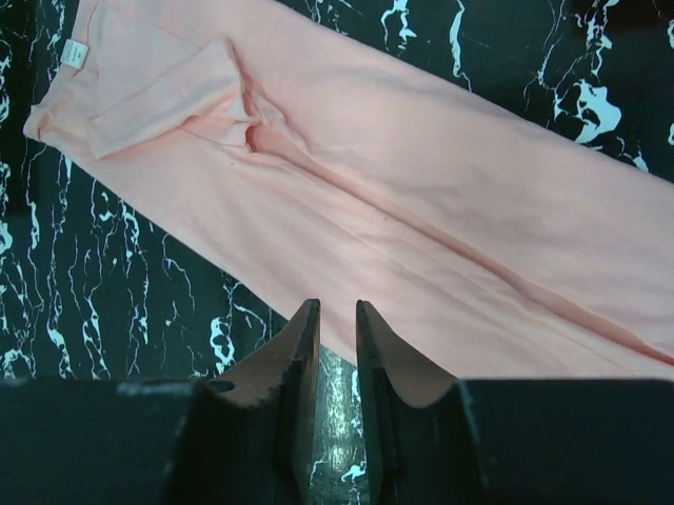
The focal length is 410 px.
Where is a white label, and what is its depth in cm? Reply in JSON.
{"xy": [76, 52], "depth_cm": 43.1}
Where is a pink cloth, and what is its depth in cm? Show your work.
Location: (333, 174)
Edge pixels: (323, 304), (429, 75)
Span in the image = √((429 - 323)² + (304 - 75)²) = 252 px
Actual span ≈ 19.6 cm
Depth = focal length · actual span / span in the image = 410 · 19.6 / 252 = 31.9 cm
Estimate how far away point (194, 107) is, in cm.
37.2
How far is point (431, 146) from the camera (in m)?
0.309
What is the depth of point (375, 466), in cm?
10.9
